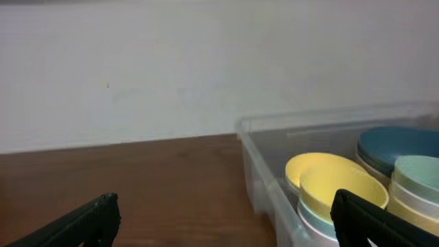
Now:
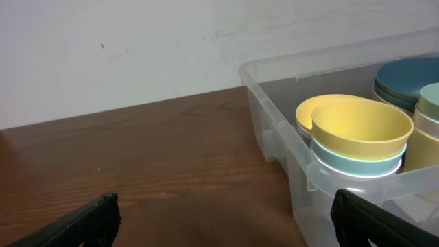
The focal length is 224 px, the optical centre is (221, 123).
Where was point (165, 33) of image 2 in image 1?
[169, 79]
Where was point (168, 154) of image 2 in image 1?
[159, 197]
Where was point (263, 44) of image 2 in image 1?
[258, 97]
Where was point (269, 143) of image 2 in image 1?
[259, 195]
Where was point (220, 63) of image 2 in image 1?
[217, 111]
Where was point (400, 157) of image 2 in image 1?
hidden
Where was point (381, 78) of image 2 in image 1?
[362, 142]
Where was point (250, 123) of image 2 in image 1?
[242, 172]
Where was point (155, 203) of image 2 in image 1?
out of view
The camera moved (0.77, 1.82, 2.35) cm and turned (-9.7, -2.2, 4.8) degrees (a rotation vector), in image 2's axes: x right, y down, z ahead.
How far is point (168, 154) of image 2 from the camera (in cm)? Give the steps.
In image 1: (159, 197)
Lens distortion: small
Corrected for the turn = (159, 197) rotated by (9.7, 2.2, -4.8) degrees = (175, 161)
Shift in x = 175 - 168 = 7 px, too small to triangulate
Depth ≈ 40.8 cm
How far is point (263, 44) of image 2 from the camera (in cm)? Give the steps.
In image 1: (258, 97)
Lens distortion: small
Corrected for the turn = (258, 97) rotated by (9.7, 2.2, -4.8) degrees = (264, 54)
Shift in y = 54 - 44 = 10 px
Pixels from centre = 54 - 123 = -69 px
Depth = (focal length · move down - pixels from centre · move ahead) / shift = (224 · 1.82 - (-69) · 2.35) / 10 = (407.68 - (-162.15)) / 10 = 569.83 / 10 = 57.0 cm
